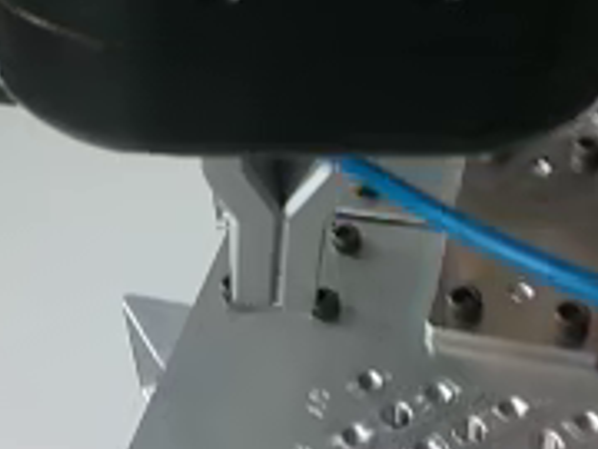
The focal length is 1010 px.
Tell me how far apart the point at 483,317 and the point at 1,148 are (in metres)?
1.322

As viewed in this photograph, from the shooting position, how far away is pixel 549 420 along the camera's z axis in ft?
0.944

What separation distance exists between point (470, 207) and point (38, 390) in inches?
36.74

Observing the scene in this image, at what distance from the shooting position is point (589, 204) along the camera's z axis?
1.134 ft

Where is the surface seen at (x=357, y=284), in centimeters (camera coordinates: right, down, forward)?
(1.9, 1.9, 33.0)

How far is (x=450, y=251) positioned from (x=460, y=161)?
48 mm

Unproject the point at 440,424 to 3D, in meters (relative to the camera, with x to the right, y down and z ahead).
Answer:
(0.039, 0.056, 0.288)

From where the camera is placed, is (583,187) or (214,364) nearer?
(214,364)

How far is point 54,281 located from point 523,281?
1067 millimetres

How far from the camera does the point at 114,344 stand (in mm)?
1227

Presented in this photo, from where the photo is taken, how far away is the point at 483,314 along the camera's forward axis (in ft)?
1.024

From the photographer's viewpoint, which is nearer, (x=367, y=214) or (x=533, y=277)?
(x=533, y=277)

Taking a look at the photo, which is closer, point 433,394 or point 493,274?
point 433,394

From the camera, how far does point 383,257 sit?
0.338 m

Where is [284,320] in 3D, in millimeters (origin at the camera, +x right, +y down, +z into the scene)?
(-5, 30, 319)

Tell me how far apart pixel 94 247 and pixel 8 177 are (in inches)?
8.53

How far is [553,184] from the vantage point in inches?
13.93

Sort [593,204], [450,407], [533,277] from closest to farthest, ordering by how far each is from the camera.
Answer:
[450,407] → [533,277] → [593,204]

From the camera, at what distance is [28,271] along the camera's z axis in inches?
52.27

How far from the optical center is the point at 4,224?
4.579ft

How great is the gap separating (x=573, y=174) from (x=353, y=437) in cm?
13.0

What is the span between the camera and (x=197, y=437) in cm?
28.9

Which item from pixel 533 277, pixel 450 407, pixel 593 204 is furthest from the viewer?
pixel 593 204
